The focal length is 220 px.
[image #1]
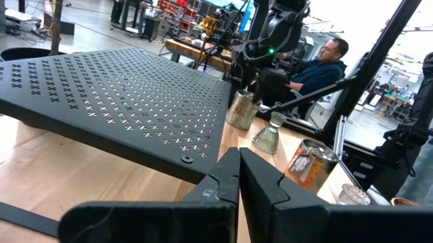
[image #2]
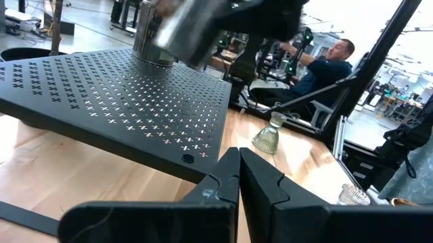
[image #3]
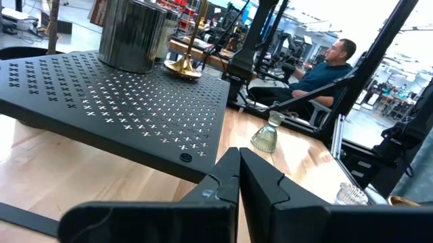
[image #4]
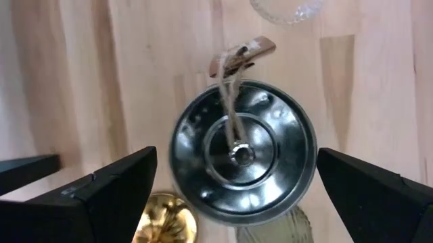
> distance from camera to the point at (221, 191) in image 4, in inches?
4.4
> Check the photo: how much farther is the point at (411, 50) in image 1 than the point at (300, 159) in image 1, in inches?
119.1
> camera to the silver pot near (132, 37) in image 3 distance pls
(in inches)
11.4
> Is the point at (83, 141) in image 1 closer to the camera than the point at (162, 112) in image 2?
yep
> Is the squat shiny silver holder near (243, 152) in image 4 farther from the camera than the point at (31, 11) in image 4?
nope
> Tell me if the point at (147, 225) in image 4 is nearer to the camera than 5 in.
nope
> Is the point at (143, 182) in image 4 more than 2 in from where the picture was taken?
yep
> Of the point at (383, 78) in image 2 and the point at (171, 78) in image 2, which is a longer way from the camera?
point at (383, 78) in image 2
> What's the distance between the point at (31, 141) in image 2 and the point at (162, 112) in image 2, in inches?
10.0
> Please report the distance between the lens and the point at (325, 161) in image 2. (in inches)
26.1
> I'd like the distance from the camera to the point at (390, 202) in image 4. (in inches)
2.6
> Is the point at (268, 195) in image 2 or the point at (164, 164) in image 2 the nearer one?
point at (268, 195) in image 2
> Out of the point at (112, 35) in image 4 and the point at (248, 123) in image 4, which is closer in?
point at (248, 123) in image 4
